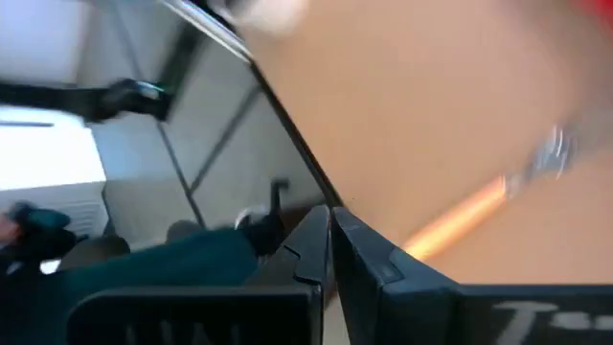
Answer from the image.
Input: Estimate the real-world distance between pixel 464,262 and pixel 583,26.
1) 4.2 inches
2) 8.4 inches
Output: 2
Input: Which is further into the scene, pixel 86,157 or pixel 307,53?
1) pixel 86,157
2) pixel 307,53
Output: 1
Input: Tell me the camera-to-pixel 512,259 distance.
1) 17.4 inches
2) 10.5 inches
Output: 2
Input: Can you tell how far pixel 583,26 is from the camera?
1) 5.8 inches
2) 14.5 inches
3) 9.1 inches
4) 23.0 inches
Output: 3
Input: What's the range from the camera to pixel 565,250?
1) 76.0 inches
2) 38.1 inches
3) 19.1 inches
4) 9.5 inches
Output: 4
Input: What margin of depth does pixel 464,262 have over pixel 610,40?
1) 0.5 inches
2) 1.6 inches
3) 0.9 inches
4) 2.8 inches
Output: 4
